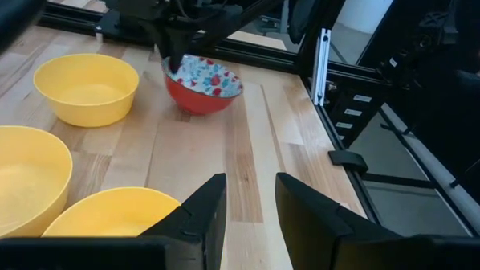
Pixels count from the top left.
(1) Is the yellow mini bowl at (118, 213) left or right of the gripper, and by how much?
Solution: left by 11.0cm
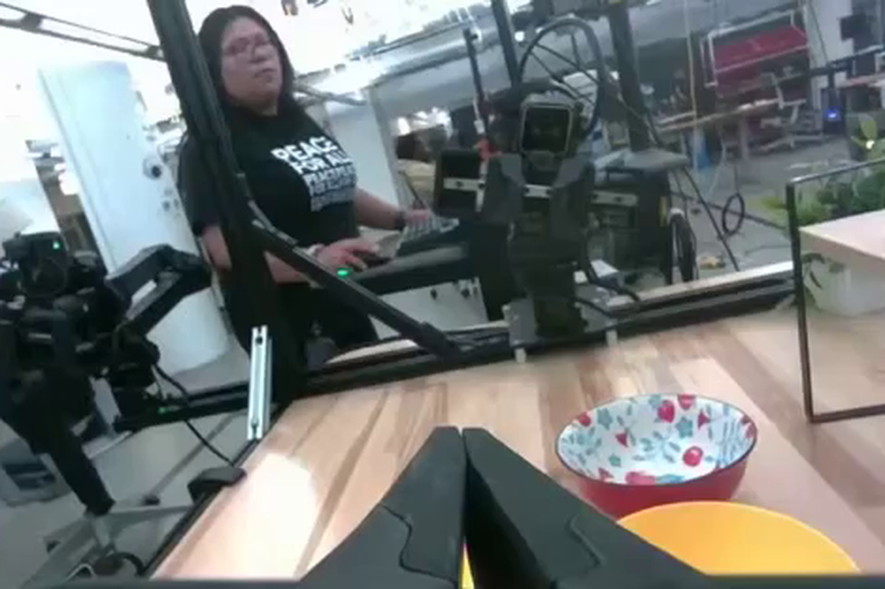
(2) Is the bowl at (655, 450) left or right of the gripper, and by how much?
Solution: right by 17.0cm
